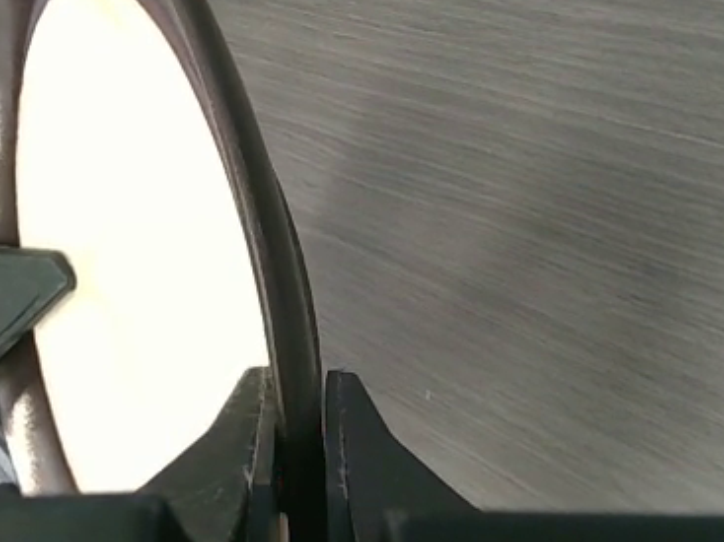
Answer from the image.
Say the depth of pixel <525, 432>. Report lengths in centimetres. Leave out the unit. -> 35.5
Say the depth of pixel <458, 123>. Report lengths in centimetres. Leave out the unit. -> 40.6
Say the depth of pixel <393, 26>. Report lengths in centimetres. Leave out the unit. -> 44.2
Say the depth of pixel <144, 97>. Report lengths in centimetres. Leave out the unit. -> 18.1
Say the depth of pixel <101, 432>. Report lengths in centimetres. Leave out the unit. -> 24.4
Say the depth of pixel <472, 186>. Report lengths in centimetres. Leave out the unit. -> 39.5
